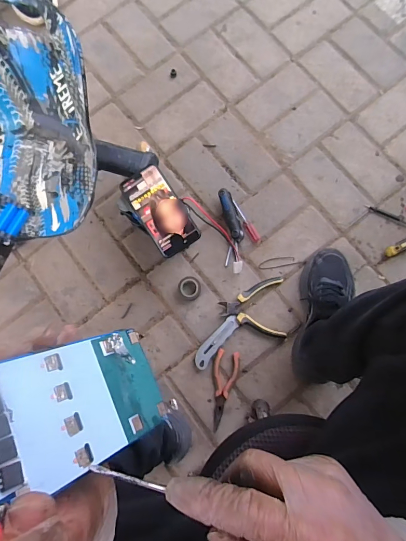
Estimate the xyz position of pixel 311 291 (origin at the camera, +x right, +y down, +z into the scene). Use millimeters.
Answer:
(214, 40, 661)

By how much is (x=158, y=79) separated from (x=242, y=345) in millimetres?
651

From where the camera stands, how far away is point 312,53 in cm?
79.5

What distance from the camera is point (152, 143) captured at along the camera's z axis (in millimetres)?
783

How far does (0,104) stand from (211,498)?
728mm

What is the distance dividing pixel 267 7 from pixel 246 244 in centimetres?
59.1

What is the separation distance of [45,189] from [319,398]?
0.664 meters

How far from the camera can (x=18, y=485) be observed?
15.6 cm

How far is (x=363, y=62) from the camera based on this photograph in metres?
0.781

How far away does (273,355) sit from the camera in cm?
70.8

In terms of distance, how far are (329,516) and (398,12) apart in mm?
1036

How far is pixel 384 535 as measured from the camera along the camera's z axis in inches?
7.10

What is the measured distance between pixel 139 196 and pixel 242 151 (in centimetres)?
29.6

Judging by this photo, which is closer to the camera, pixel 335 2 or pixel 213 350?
pixel 213 350

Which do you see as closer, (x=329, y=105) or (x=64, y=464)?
(x=64, y=464)

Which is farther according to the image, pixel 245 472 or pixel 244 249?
pixel 244 249

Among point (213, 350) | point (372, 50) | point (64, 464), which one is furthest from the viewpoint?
point (372, 50)

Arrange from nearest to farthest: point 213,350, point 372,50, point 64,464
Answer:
1. point 64,464
2. point 213,350
3. point 372,50

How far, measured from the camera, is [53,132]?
25.47 inches

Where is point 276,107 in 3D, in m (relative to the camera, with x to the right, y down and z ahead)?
(0.170, -0.377, 0.780)

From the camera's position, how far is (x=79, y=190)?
0.608 meters

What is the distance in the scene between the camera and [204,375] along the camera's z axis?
27.65 inches

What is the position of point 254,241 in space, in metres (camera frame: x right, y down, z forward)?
(0.113, -0.064, 0.739)
